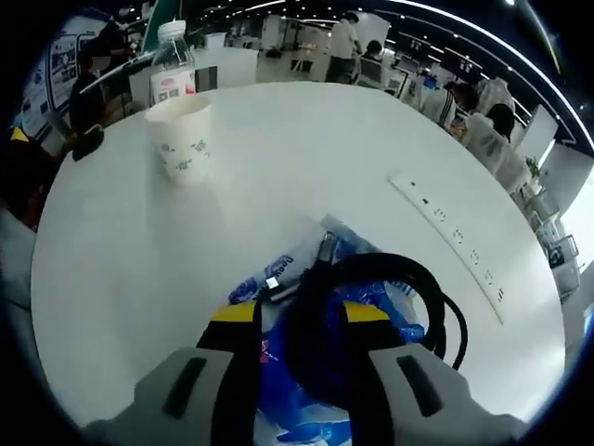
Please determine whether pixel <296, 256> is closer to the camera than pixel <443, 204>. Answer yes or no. yes
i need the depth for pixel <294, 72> The camera is 3.58 meters from pixel <294, 72>.
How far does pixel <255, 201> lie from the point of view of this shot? Maybe 0.19 meters.
